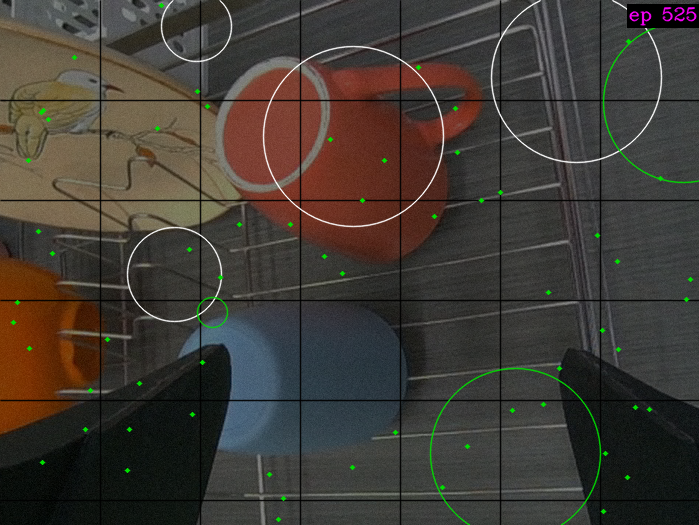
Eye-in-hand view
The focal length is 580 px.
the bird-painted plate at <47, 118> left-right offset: 0.171 meters left.
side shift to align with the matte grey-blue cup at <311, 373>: 0.033 meters left.
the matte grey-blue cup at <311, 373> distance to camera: 0.227 meters.
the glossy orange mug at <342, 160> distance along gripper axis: 0.103 meters.
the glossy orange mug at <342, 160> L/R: Left.
